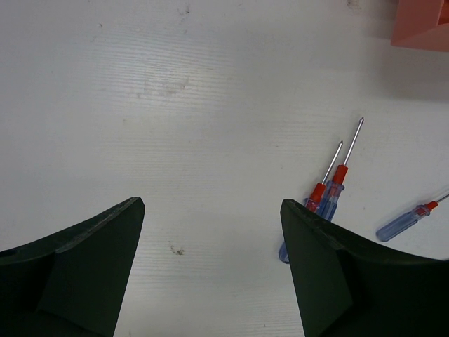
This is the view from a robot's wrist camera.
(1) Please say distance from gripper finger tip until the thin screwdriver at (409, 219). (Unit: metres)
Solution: About 0.305m straight-line.
